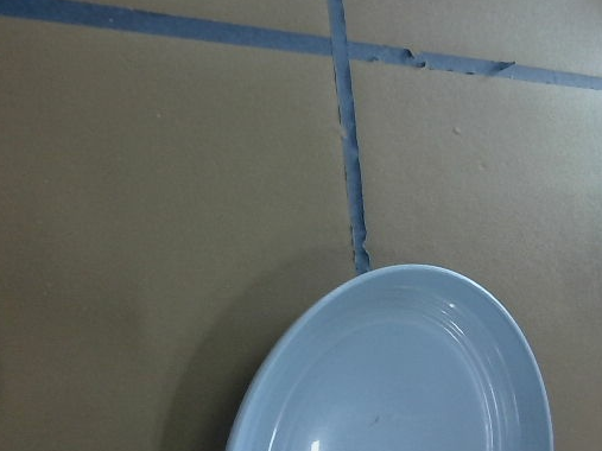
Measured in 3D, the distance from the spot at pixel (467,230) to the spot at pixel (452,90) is 8.5cm.
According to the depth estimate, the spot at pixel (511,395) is 31.4cm from the camera.
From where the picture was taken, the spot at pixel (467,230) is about 32.6cm away.
